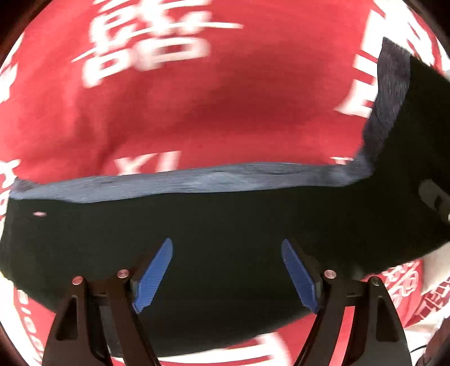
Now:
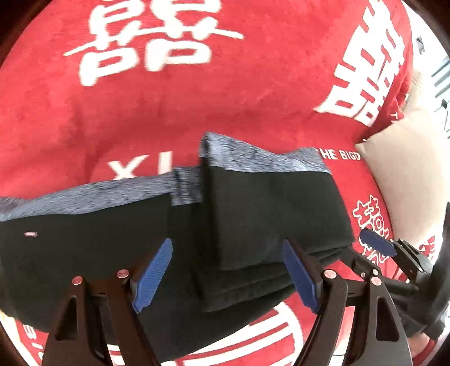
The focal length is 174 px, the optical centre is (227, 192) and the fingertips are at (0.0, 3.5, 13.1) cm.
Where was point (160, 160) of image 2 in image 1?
[168, 159]
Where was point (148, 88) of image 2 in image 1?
[147, 86]
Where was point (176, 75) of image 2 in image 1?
[172, 72]
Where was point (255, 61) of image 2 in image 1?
[258, 53]
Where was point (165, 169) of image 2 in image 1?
[170, 168]
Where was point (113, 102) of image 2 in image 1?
[115, 101]
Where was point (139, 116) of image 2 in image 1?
[139, 114]
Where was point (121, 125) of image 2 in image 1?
[125, 124]
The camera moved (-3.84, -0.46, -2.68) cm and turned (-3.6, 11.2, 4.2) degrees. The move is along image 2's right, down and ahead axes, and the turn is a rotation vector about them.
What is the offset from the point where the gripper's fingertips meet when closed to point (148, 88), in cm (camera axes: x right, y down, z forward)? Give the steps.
In image 1: (147, 86)
Lens distortion: too large to triangulate
Depth ≈ 14.9 cm
Right of the camera ≈ -8.5 cm
Down from the camera ≈ -11.2 cm
Offset = (right, down, depth) − fingertips = (-8.5, -11.2, 14.9) − (0.0, 3.5, 13.1) = (-8.5, -14.7, 1.8) cm
Would the fingertips close on that exact spot? no
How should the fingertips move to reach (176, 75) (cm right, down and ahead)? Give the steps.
In image 1: (172, 72)
Lens distortion: too large to triangulate
Depth ≈ 14.7 cm
Right of the camera ≈ -5.4 cm
Down from the camera ≈ -12.4 cm
Offset = (right, down, depth) − fingertips = (-5.4, -12.4, 14.7) − (0.0, 3.5, 13.1) = (-5.4, -15.9, 1.6) cm
Would the fingertips close on that exact spot? no
